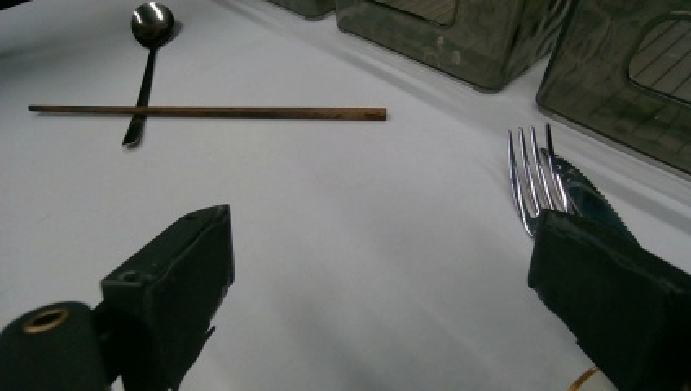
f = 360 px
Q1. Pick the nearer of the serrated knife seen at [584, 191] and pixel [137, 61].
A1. serrated knife seen at [584, 191]

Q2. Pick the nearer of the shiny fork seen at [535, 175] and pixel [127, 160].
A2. shiny fork seen at [535, 175]

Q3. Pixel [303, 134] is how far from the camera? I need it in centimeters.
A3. 20.8

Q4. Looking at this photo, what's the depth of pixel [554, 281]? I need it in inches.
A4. 3.3

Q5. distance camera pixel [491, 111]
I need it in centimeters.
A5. 20.2

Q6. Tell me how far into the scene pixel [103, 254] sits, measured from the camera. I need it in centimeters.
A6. 16.8

